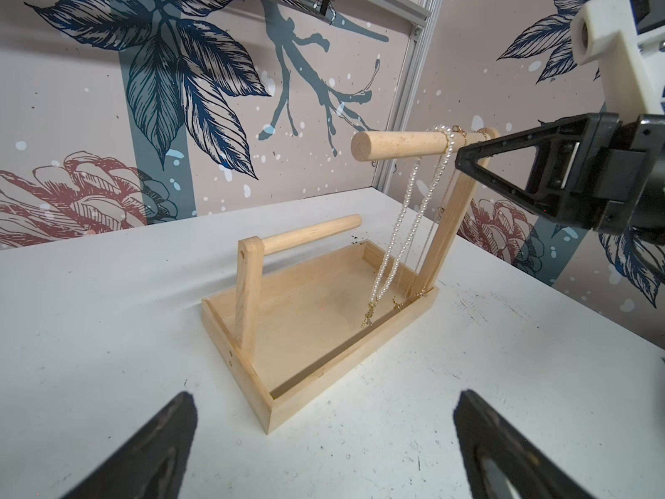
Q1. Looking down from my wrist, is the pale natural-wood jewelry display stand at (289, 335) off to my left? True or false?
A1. true

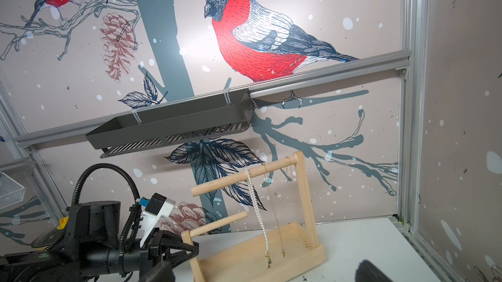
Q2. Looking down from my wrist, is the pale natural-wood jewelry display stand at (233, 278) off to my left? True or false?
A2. true

